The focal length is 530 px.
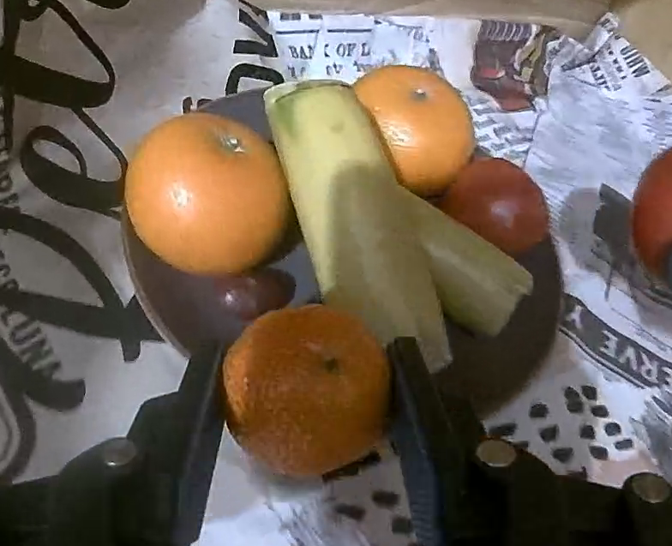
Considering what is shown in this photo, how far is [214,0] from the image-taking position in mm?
249

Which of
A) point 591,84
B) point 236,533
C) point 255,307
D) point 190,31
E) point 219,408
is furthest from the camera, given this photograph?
point 591,84

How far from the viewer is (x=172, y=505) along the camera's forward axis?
0.072 m

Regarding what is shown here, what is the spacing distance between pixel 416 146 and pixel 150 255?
12.0 cm

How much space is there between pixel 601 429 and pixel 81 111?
27.8 centimetres

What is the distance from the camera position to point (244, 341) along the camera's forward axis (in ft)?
0.347

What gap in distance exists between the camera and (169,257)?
0.180 metres

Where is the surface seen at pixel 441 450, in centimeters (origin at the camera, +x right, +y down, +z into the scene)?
(1.8, 3.0, 8.3)

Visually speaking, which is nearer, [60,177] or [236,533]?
[236,533]

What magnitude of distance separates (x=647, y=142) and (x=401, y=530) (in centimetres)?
38.7

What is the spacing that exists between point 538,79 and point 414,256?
0.324 metres

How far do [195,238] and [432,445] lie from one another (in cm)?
11.8

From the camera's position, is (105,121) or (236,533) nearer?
(236,533)

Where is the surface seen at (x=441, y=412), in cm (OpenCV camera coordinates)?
(1.9, 2.6, 9.3)

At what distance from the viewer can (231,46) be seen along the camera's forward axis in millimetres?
267

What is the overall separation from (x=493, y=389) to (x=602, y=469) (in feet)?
0.216

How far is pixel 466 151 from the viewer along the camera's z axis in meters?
0.236

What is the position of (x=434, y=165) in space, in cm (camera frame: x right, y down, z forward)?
(4.4, -4.7, 22.7)

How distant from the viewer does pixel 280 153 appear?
0.607ft

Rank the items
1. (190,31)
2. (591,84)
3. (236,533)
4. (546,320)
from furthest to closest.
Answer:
(591,84), (190,31), (546,320), (236,533)

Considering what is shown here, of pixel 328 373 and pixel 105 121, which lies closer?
pixel 328 373

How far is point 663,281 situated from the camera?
0.133 m

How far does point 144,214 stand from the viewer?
0.172 metres
